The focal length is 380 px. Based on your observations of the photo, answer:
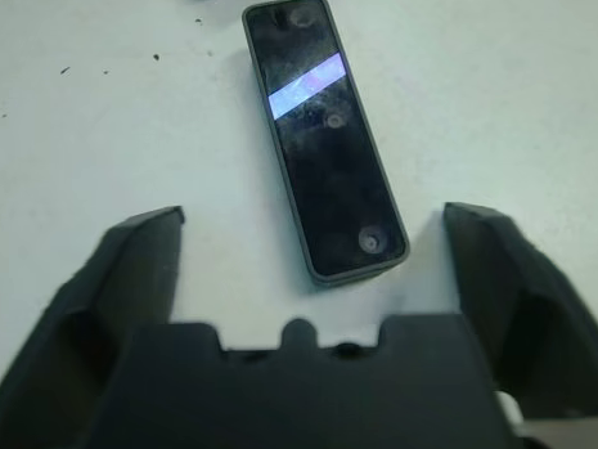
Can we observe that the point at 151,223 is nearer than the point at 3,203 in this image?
Yes

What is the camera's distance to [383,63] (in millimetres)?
144

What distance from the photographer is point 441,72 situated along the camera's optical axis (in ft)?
0.47

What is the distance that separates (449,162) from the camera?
13.2 centimetres

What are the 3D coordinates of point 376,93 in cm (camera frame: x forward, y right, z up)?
(14.1, 2.8, 4.8)

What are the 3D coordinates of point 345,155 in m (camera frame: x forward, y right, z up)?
(0.115, 0.014, 0.021)

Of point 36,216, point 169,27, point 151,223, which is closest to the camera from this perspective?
point 151,223

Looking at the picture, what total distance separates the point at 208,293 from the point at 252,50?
7.8cm

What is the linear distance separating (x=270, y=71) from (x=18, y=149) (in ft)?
0.30

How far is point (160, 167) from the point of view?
0.13 metres

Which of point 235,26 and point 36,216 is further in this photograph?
point 235,26

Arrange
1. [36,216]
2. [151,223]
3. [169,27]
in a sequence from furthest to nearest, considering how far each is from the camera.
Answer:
[169,27]
[36,216]
[151,223]

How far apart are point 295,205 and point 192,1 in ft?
0.32

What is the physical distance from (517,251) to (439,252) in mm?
39

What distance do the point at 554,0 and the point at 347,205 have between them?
13.1 cm

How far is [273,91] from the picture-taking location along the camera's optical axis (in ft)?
0.39

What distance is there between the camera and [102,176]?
130 mm

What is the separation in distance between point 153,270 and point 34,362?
37mm

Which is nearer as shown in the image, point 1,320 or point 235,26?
point 1,320

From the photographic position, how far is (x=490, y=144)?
134 millimetres

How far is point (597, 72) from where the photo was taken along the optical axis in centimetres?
14.3

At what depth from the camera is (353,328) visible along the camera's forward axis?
0.382 feet

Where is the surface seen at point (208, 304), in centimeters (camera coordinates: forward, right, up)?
(11.9, -2.8, -2.5)
